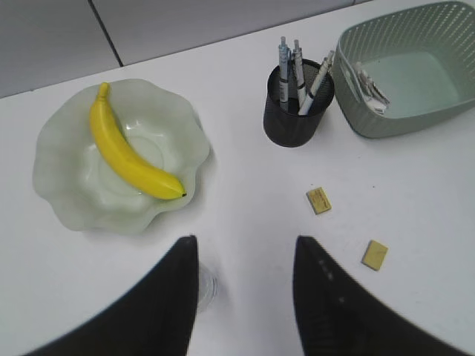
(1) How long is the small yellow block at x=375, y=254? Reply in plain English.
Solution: Judging from the image, the small yellow block at x=375, y=254 is about 3.4 centimeters long.
